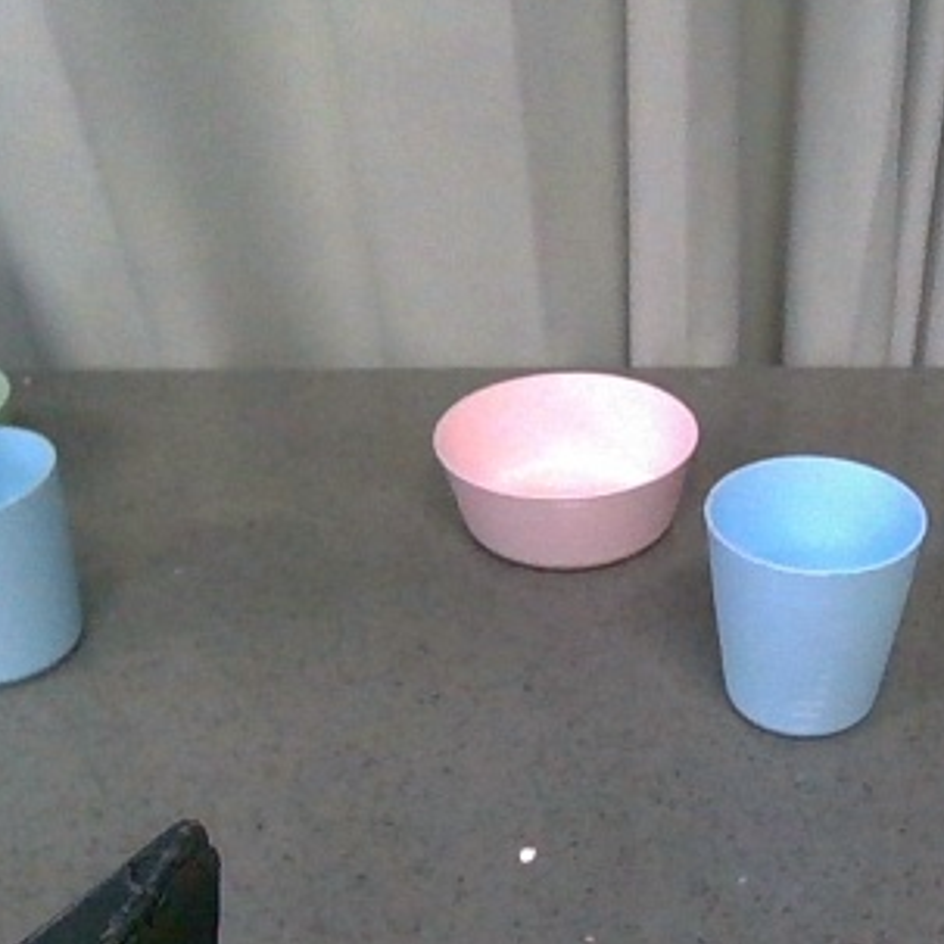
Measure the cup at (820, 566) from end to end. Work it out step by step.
Physical size ~ 10.3 cm
Opposite edges: (810, 457), (836, 730)
Size in the image = sqrt((836 - 810)**2 + (730 - 457)**2) = 274 px
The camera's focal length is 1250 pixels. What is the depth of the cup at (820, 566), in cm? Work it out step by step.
Depth = focal length * physical size / size in the image = 1250 * 10.3 / 274 = 47.0 cm
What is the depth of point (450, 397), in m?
0.719
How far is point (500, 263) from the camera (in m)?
0.711
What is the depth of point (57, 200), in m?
0.692
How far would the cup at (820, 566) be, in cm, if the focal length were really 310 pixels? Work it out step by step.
Depth = focal length * physical size / size in the image = 310 * 10.3 / 274 = 11.7 cm
